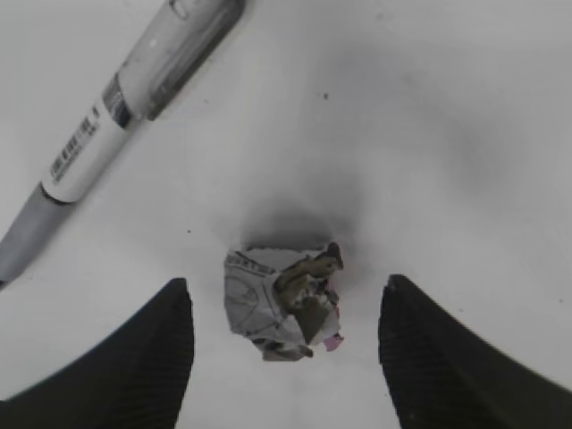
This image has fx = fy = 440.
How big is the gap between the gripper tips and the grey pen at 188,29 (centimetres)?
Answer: 7.1 centimetres.
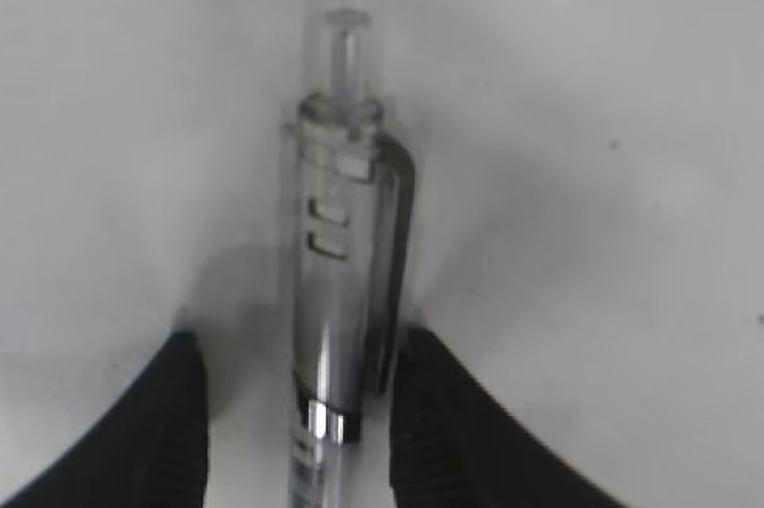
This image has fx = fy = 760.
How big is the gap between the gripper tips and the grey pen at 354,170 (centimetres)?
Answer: 3.8 centimetres.
